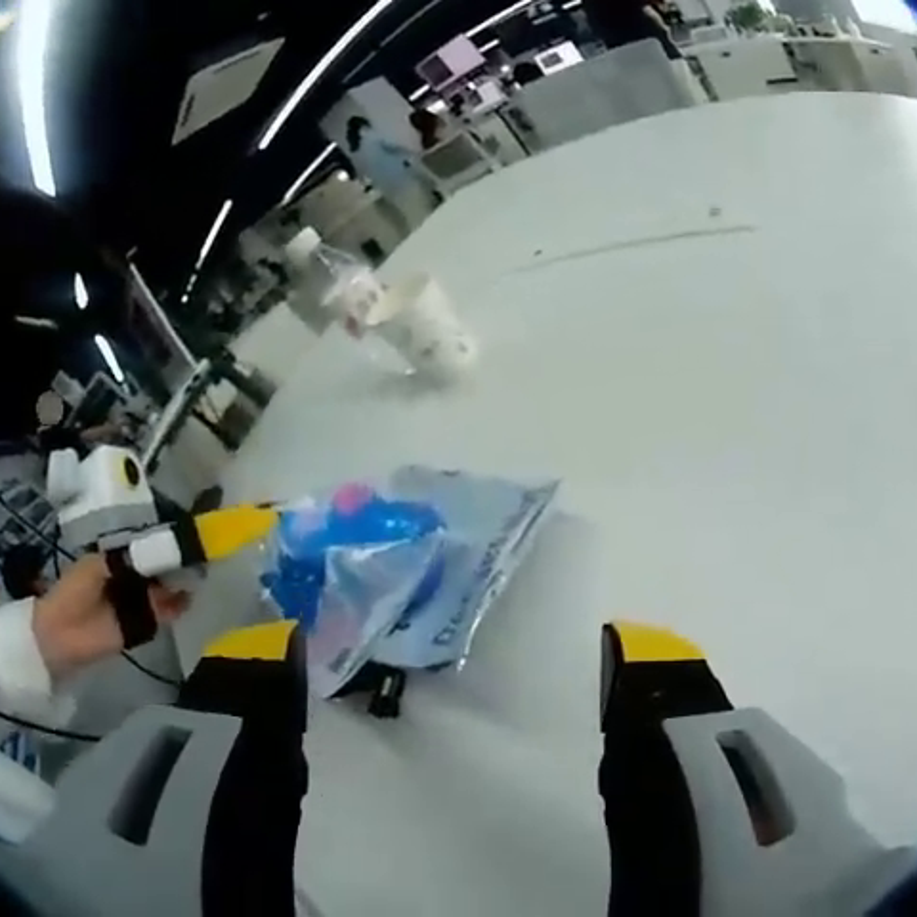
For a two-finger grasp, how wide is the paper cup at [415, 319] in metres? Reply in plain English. Width-wise, the paper cup at [415, 319] comes in at 0.057m.
